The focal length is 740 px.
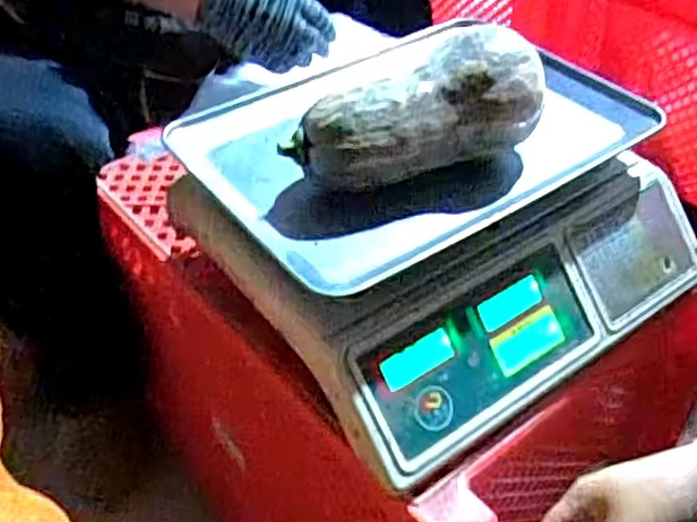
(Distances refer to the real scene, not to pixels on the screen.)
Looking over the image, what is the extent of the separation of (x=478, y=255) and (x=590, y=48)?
676mm

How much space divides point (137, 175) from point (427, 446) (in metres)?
0.434

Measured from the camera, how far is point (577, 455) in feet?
2.464

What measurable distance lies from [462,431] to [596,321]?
14.1 centimetres

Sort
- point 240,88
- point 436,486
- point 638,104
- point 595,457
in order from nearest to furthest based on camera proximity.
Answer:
point 436,486 < point 638,104 < point 595,457 < point 240,88

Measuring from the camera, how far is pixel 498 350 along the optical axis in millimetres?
503

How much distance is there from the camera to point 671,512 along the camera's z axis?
41.2cm

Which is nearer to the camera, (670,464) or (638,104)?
(670,464)

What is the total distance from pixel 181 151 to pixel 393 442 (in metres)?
0.262

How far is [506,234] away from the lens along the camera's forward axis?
519 millimetres

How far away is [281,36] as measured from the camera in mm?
767

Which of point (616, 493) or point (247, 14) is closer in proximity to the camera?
point (616, 493)

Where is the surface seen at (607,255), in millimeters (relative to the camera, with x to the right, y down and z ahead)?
(195, -4, 547)

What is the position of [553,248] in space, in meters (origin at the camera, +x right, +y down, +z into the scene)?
(0.150, -0.009, 0.532)

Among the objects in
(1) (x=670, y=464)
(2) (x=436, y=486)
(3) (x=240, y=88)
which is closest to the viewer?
(1) (x=670, y=464)

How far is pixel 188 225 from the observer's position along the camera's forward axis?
1.981 ft

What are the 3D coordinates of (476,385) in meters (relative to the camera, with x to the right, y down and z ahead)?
(0.087, 0.085, 0.491)

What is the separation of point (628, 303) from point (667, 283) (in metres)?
0.038

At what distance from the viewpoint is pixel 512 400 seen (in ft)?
1.645

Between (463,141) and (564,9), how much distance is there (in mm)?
651

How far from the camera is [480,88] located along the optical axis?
493mm

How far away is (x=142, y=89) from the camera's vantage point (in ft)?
3.143
